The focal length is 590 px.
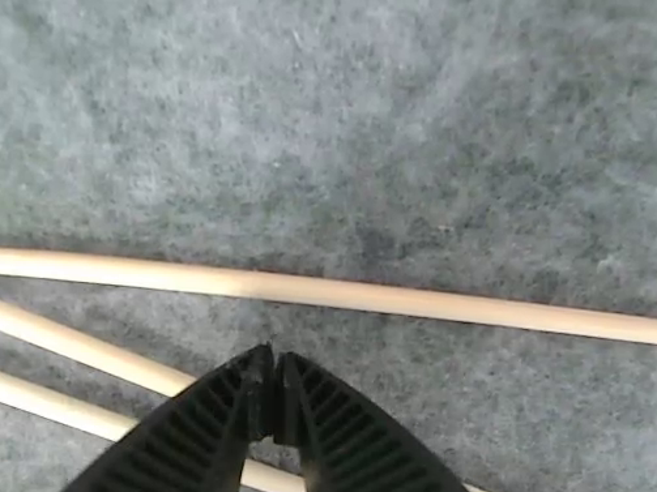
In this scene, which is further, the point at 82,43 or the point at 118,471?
the point at 82,43

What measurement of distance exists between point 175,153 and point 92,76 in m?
0.021

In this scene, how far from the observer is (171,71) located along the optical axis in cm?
11.6

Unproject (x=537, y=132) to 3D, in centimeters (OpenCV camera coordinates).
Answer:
(4.2, -2.3, 12.1)

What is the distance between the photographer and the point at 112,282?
0.119 m

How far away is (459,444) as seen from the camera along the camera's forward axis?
13.3cm

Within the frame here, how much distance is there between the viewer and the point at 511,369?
0.131 metres

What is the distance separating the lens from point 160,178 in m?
0.119

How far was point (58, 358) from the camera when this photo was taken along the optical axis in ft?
0.407

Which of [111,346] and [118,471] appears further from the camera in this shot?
[111,346]

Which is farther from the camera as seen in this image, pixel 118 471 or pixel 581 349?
pixel 581 349

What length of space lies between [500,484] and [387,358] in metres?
0.042

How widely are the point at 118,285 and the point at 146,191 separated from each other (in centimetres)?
2.0

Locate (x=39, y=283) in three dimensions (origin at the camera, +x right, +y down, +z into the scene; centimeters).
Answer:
(-5.9, 0.8, 12.0)

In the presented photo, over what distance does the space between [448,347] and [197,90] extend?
0.246 feet

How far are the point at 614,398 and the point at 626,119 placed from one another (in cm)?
6.2

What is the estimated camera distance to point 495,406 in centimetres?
13.2

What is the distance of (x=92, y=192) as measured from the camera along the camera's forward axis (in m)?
0.119

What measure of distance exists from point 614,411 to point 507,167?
62 mm

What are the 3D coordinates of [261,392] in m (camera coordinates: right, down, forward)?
(-0.012, 0.027, 0.109)

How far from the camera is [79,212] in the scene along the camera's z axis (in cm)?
11.9
